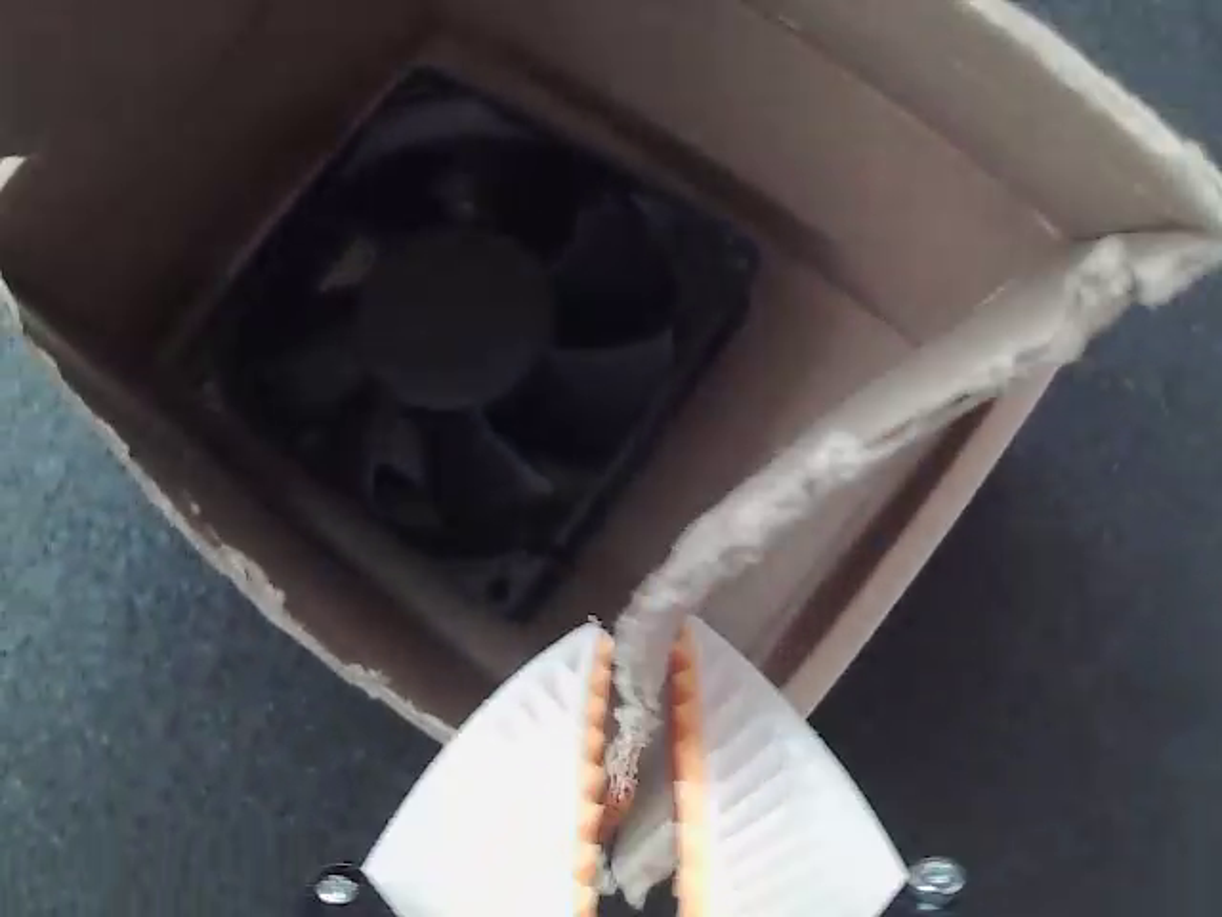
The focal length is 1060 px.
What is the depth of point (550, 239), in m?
0.223
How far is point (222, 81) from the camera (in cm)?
19.9
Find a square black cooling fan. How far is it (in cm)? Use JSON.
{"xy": [472, 323], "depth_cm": 21.7}
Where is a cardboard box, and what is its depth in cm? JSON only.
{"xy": [913, 306], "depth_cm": 22.6}
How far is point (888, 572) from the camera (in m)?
0.143
